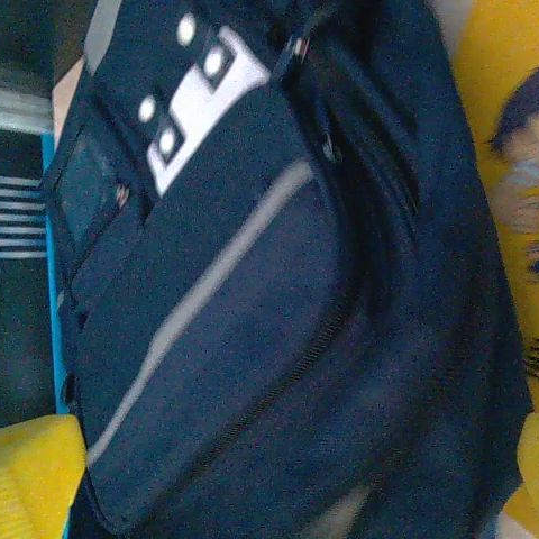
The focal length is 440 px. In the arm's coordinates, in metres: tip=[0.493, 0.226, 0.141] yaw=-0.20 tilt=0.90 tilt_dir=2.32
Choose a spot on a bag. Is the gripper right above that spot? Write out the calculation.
Bag: at (385, 392)
Spot straight below the gripper: (453, 382)
Offset right in the picture ≈ -0.017 m
Offset up in the picture ≈ -0.005 m
Picture right, in the arm's axes = (cos(yaw), sin(yaw)) = (cos(-0.20), sin(-0.20)) = (0.980, -0.199)
Picture up, in the arm's axes = (-sin(yaw), cos(yaw)) = (0.199, 0.980)
Move = offset right × picture right + offset up × picture up = -0.017 × (0.980, -0.199) + (-0.005) × (0.199, 0.980) = (-0.018, -0.002) m
Target = tip + move = (0.493, 0.226) + (-0.018, -0.002) = (0.475, 0.224) m
Distance to move = √((-0.018)² + (-0.002)²) = 0.018 m
Lined up (within 0.02 m)? 0.018 < 0.02, so yes
